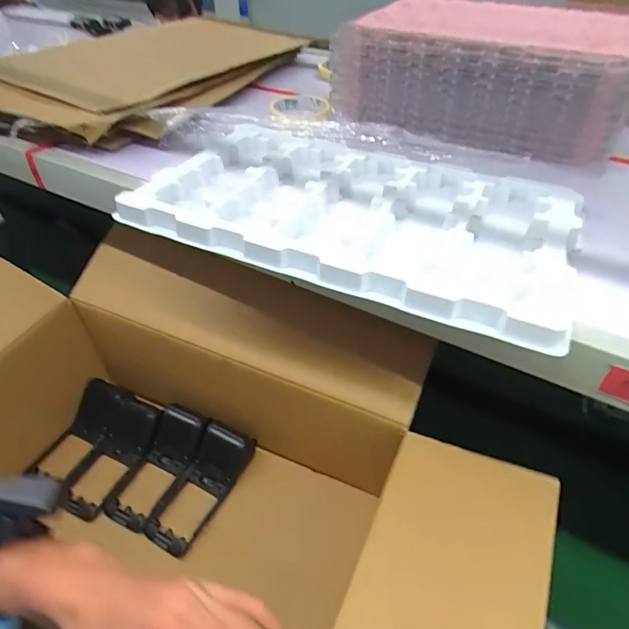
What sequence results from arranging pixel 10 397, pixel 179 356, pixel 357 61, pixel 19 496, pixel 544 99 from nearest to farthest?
pixel 19 496 < pixel 544 99 < pixel 357 61 < pixel 179 356 < pixel 10 397

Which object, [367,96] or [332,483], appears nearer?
[367,96]

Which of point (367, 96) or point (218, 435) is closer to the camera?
point (367, 96)

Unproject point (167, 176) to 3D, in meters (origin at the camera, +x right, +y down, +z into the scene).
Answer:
(-0.166, -0.157, 0.521)

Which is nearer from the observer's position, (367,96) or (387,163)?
(387,163)

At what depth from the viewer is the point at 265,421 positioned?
2.163ft

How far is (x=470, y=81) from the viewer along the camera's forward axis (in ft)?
1.808

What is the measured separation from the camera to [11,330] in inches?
29.21

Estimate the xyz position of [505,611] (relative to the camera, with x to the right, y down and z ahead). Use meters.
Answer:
(0.166, 0.258, 0.398)

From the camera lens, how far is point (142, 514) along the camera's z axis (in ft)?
2.143

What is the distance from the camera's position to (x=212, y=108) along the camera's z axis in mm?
628

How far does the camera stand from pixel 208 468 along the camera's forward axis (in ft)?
2.268

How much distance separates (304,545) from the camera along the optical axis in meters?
0.708

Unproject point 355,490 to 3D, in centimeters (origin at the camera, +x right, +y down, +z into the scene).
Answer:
(6.2, 26.7, 69.6)

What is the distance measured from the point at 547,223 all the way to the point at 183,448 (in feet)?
1.925

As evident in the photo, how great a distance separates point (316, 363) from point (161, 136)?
14.46 inches

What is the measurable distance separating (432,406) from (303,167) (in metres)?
0.541

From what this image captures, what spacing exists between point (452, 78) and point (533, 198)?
197 millimetres

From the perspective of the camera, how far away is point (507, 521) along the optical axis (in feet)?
1.434

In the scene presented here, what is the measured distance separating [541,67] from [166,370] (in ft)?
2.056

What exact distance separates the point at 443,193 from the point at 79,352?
1.988 ft

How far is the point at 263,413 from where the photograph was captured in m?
0.647

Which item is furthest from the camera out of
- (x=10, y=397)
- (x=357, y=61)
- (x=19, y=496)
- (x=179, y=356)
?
(x=10, y=397)
